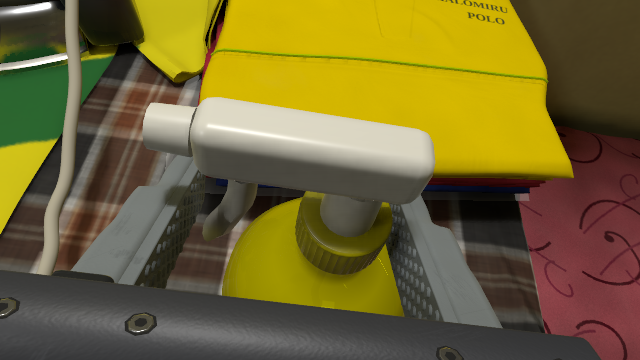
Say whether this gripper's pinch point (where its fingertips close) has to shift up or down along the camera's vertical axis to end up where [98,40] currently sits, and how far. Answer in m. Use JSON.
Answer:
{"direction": "up", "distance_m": 0.112}

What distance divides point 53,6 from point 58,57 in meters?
0.037

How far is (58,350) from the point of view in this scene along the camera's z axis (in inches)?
2.37

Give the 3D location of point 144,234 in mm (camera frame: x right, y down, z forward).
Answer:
(-44, 14, 107)

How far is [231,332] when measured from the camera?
0.068m

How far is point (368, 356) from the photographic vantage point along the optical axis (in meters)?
0.069

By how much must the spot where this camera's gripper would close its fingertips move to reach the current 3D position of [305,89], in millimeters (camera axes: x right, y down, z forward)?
(-1, -63, 113)

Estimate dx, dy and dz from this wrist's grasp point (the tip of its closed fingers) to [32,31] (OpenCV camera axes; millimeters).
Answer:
(-196, -110, 140)

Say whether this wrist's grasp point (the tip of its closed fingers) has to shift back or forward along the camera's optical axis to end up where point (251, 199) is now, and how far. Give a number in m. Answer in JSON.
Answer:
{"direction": "back", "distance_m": 0.037}

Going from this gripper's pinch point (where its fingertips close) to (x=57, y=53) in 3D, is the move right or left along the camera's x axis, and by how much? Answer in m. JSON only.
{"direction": "left", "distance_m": 0.189}

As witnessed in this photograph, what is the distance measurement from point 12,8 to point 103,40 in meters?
0.058

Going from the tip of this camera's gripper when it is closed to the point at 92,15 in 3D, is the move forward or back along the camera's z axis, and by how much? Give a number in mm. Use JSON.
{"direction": "forward", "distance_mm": 149}

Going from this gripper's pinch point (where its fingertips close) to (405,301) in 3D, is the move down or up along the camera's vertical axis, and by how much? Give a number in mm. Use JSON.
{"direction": "down", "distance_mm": 32}

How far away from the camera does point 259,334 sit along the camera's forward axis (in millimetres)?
69

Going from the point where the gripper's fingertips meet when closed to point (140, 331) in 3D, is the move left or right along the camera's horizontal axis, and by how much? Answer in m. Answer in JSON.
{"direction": "left", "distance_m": 0.019}

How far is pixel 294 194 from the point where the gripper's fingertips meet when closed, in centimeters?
13.6

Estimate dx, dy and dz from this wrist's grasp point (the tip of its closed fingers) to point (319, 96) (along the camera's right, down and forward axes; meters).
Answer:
(0.008, -0.058, 0.111)

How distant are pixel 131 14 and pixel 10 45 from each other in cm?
8.5

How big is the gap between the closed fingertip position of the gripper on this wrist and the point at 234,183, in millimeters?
48

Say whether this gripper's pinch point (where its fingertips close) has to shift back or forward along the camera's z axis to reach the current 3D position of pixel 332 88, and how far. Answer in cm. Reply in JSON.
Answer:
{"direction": "forward", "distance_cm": 11.7}
